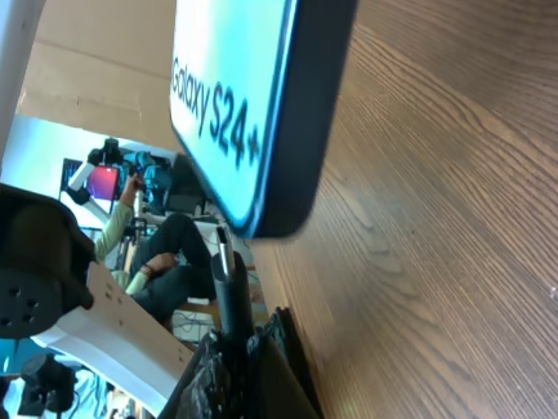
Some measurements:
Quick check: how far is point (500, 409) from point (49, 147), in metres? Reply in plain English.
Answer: The 3D distance between point (500, 409) and point (49, 147) comes to 3.797 metres.
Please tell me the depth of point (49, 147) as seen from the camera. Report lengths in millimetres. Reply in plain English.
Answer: The estimated depth of point (49, 147) from the camera is 3397 millimetres.
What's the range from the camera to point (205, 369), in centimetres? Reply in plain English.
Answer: Point (205, 369) is at a depth of 7.2 centimetres.
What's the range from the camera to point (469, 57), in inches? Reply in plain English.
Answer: The distance from the camera to point (469, 57) is 15.2 inches.
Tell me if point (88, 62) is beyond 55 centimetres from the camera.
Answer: yes
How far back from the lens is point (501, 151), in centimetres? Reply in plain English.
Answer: The depth of point (501, 151) is 34.0 centimetres.
